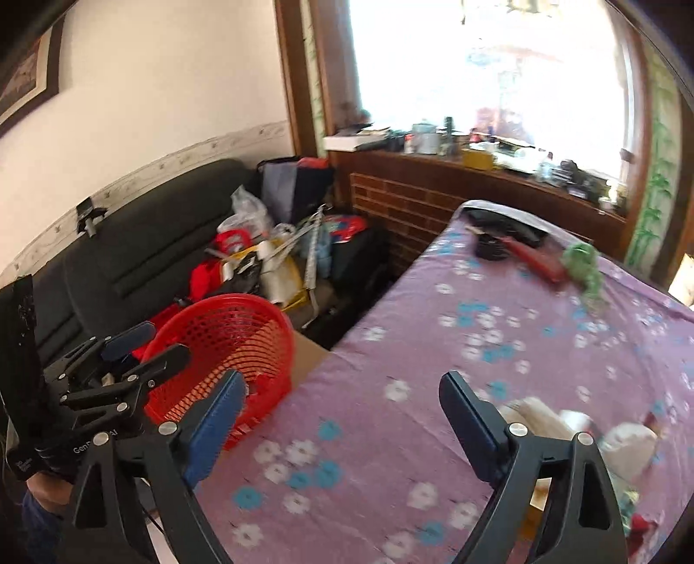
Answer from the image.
Give me the depth of the surface at (232,345).

approximately 14.8 inches

Check: the purple tablecloth @ (499,347) nearer than 18 inches to camera?

yes

20 inches — is the surface at (296,266) closer than that to the camera?

no

I'd like the distance from the camera to the surface at (247,298).

approximately 13.4 inches

I'd like the distance from the camera to the surface at (359,511).

approximately 6.8 inches

What's the depth of the surface at (361,106) in this frame?

approximately 40.1 inches

Let me know the depth of the surface at (258,353).

approximately 13.7 inches

